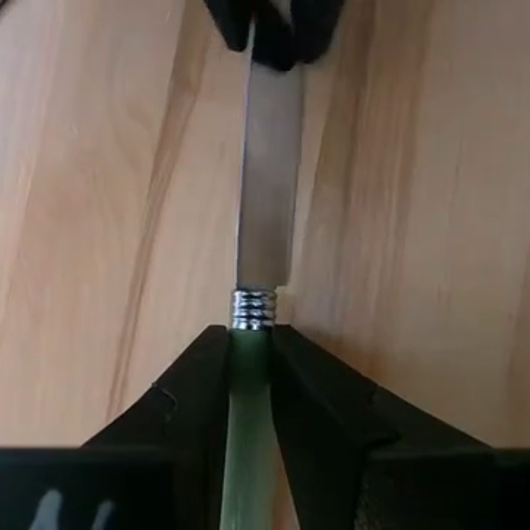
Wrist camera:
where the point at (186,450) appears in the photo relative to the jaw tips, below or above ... Below
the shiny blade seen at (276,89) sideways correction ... Right: 8 millimeters
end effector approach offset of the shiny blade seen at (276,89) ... 23 millimeters
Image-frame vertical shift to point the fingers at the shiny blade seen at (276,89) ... Up
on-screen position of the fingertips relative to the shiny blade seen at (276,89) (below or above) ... Below
